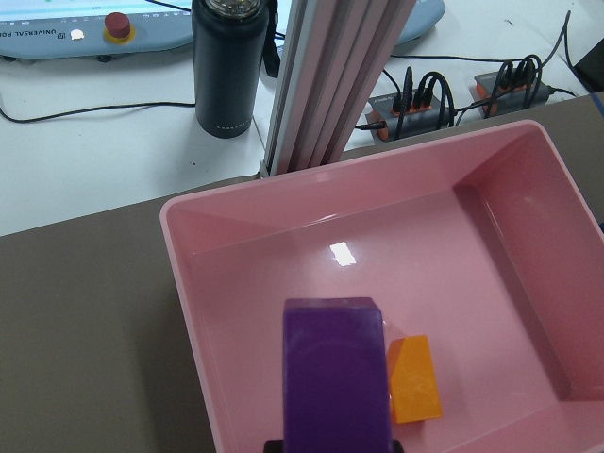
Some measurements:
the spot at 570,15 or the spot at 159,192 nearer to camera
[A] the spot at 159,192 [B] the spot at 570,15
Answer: A
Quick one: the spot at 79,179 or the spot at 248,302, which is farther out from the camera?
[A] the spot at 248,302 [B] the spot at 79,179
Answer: B
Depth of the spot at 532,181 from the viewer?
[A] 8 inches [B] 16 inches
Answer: B
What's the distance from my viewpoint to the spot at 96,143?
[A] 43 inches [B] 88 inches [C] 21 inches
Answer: C
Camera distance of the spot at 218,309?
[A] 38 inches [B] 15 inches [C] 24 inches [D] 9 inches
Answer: B
